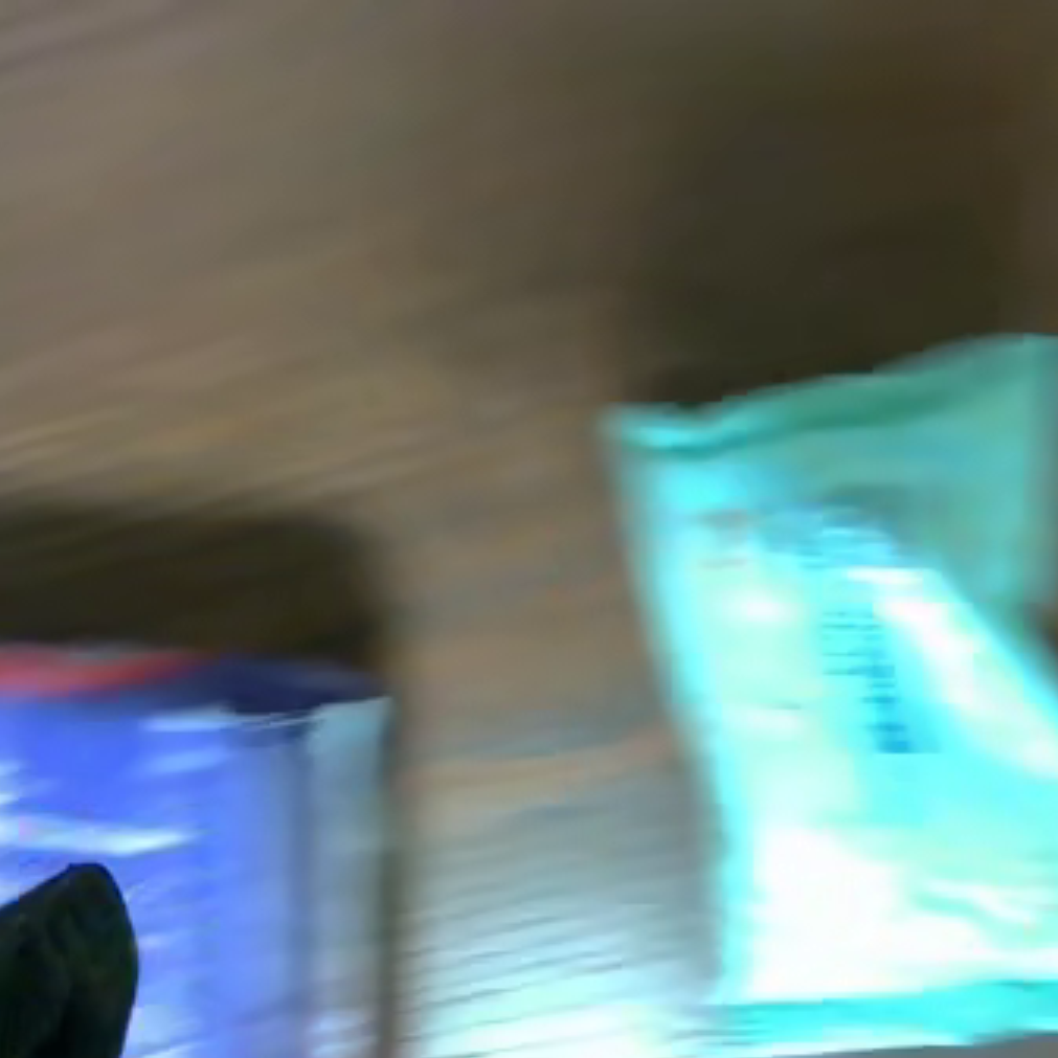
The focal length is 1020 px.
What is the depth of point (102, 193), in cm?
22.7
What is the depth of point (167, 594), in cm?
22.4
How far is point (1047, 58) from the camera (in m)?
0.202
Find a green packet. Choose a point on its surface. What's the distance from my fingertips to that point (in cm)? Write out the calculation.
Where the fingertips would meet: pixel (610, 935), depth ≈ 9.5 cm
Green packet: pixel (842, 500), depth ≈ 19.0 cm
Forward = object depth − fingertip depth = 19.0 − 9.5 = 9.5 cm
Right of the fingertips ≈ 4.3 cm
Down from the fingertips ≈ -4.6 cm
Total distance = √(forward² + right² + down²) = √(9.5² + 4.3² + (-4.6)²) = 11.4 cm
